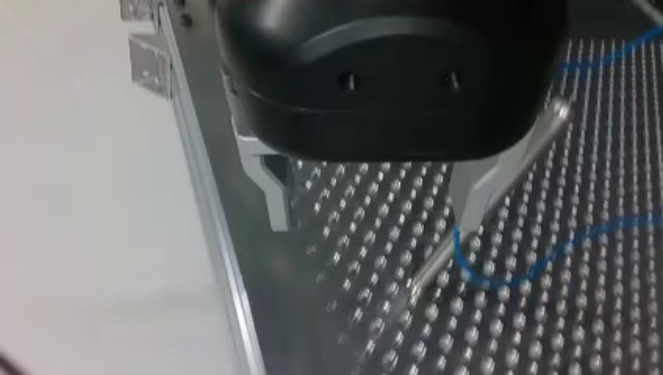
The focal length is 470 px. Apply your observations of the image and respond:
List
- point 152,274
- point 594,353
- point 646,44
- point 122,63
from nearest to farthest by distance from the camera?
point 152,274
point 594,353
point 122,63
point 646,44

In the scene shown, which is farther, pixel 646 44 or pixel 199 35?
pixel 646 44

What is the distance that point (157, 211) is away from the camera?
0.327 metres

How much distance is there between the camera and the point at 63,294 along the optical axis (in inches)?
10.62

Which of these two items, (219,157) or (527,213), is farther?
(527,213)

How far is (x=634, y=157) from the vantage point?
1.552 ft

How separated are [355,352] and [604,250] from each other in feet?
0.769

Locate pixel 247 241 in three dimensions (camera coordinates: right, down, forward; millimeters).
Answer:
(-56, 25, 299)

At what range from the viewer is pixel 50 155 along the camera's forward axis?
330mm

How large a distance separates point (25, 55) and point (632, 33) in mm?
720

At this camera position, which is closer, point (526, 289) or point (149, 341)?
point (149, 341)

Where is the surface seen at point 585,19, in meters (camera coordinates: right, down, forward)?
(0.333, -0.245, 0.638)

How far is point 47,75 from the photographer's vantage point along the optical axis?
38.4cm

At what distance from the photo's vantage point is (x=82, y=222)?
0.307 meters

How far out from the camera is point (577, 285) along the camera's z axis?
35.2cm

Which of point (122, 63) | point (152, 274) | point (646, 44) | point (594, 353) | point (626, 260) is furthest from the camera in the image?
point (646, 44)

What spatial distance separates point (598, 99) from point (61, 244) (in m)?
0.527

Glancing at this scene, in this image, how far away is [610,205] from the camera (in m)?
0.418

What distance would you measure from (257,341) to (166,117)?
225 millimetres

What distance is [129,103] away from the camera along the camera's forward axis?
0.396 metres

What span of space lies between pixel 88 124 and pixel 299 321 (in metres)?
0.227

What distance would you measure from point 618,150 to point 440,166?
0.212 m

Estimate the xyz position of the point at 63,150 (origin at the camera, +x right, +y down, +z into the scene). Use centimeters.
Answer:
(-19.2, -3.6, 33.5)
